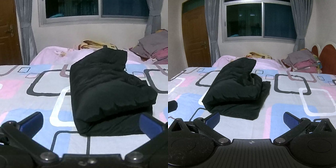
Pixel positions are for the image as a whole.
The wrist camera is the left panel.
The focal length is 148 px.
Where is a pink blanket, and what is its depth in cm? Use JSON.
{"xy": [60, 55], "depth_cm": 128.2}
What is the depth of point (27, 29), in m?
1.801
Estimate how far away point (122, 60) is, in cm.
59.1
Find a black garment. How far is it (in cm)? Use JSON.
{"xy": [108, 90], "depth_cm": 39.5}
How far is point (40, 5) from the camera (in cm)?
181.7
